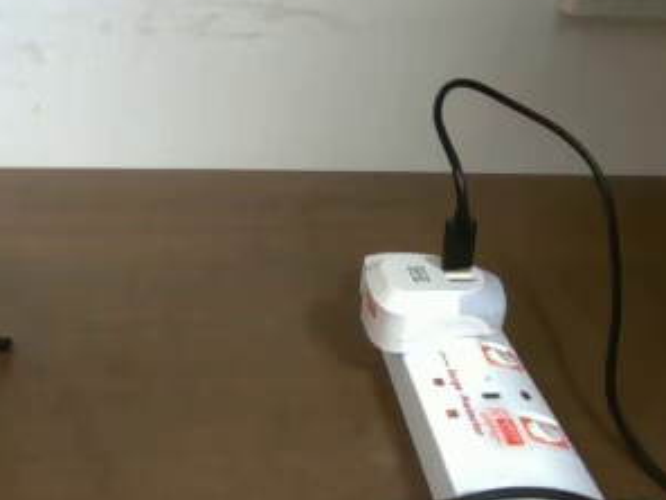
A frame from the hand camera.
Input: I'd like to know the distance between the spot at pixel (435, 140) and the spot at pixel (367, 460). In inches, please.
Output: 14.4 inches
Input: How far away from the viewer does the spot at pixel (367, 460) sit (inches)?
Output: 13.4 inches
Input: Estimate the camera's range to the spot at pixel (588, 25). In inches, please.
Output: 24.4 inches
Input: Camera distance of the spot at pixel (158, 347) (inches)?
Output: 15.6 inches
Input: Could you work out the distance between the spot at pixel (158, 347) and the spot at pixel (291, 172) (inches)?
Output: 10.6 inches
